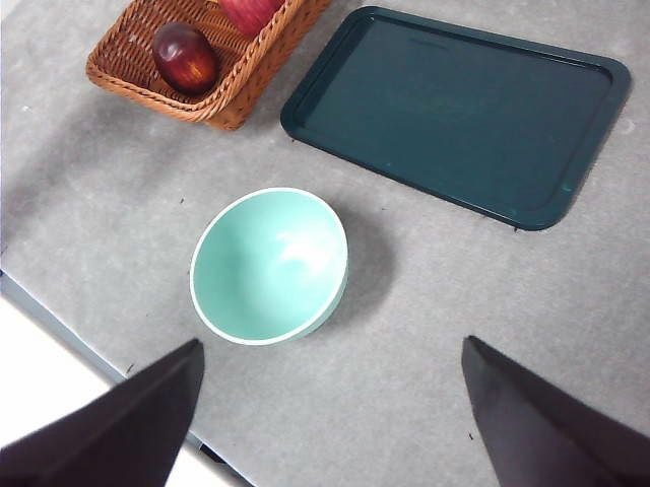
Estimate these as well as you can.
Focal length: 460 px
Compute the depth of the dark tray @ [457, 107] in camera coordinates.
(A) 162 cm (B) 326 cm (C) 80 cm (D) 40 cm
Answer: (D)
Compute the depth of the green bowl @ [269, 266] in camera coordinates.
(A) 21 cm (B) 38 cm (C) 70 cm
Answer: (B)
Compute the depth of the surface at [153, 131] in camera coordinates.
(A) 24 cm (B) 208 cm (C) 49 cm (D) 101 cm
Answer: (C)
Compute the depth of the surface at [196, 253] in camera coordinates.
(A) 34 cm (B) 22 cm
Answer: (A)
Compute the depth of the surface at [169, 202] in camera coordinates.
(A) 45 cm (B) 92 cm
Answer: (A)
Compute the depth of the surface at [583, 232] in camera coordinates.
(A) 16 cm (B) 66 cm (C) 33 cm
Answer: (C)
Estimate the distance that separates the green bowl @ [269, 266] and the dark tray @ [457, 107].
(A) 12 cm (B) 7 cm (C) 21 cm (D) 38 cm
Answer: (C)
the depth at the surface at [179, 16]?
(A) 111 cm (B) 52 cm
Answer: (B)
